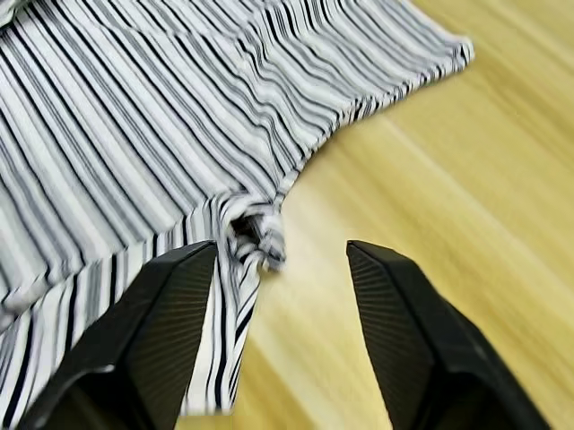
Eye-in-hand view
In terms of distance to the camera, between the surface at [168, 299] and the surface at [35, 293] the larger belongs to the surface at [35, 293].
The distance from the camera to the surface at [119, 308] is 0.060 meters.
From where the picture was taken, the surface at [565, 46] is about 0.281 meters away.
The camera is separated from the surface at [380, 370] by 0.075 meters.
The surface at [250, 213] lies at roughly 0.163 meters from the camera.
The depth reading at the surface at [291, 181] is 0.184 meters.
